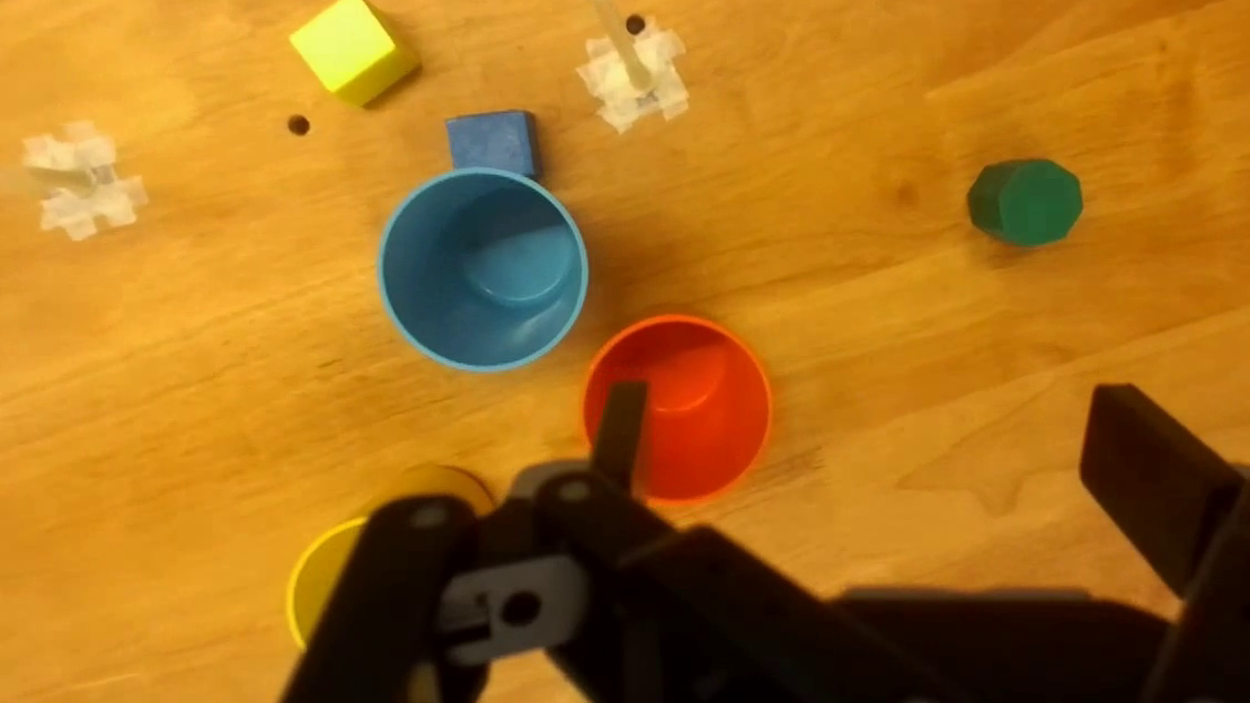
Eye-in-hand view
Operator: Which way would a fan aimed from the yellow cup at [307, 587] at the green block at [1026, 193] push the air, left or right as seen by the camera?
Robot: right
Operator: Which sideways nudge to the green block at [1026, 193] is the risky one with the yellow block at [357, 58] nearby, right or left from the camera's view?
Robot: left
Operator: If a strip of tape covers one side edge of the picture far enough to hide the blue cup at [484, 271] but not the orange cup at [677, 354], which edge is it on: right or left?
Robot: left
Operator: Suppose the robot spins its wrist half a turn around the camera's viewing axis. Would the orange cup at [677, 354] then appear right or left of the blue cup at [484, 271]?
Robot: left
Operator: Moving sideways at a steady speed, the yellow cup at [307, 587] would exit the picture quickest by heading which way, left or right?
Robot: left
